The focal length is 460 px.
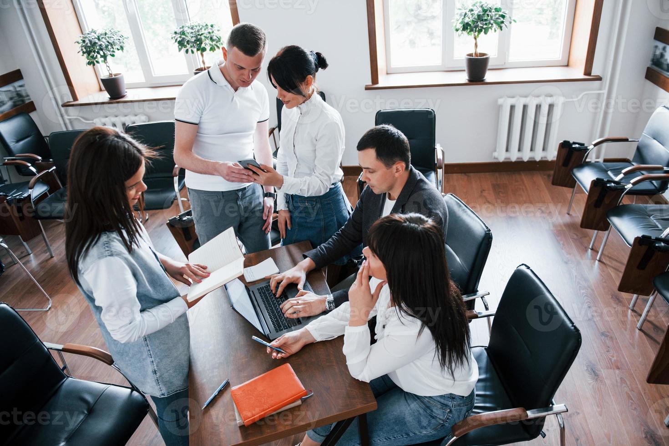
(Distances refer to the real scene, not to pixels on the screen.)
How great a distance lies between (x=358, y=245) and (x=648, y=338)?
5.77ft

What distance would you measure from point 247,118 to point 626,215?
2.36m

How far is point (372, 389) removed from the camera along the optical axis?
1.75 metres

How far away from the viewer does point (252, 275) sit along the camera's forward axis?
202cm

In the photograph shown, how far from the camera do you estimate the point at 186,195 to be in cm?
478

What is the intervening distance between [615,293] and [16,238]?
4.97 meters

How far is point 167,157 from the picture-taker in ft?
12.7

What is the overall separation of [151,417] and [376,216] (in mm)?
1324

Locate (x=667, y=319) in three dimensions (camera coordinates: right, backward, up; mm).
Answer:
(1956, -2719, -568)

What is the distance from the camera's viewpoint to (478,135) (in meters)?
4.51

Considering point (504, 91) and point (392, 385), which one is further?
point (504, 91)

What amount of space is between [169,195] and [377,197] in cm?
203

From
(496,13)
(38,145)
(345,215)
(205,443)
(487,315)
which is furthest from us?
(38,145)

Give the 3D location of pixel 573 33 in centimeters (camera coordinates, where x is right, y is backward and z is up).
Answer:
(221, -428, 175)

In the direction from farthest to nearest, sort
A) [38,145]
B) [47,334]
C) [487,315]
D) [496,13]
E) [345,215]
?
[38,145] → [496,13] → [47,334] → [345,215] → [487,315]

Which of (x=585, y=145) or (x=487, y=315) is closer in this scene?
(x=487, y=315)

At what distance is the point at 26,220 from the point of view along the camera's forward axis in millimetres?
4012

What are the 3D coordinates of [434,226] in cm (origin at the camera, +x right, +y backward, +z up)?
(31, -144, -1)

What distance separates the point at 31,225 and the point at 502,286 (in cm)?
400

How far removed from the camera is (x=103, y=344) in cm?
293

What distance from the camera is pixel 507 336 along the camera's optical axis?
1.76 m

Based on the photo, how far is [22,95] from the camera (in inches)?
186
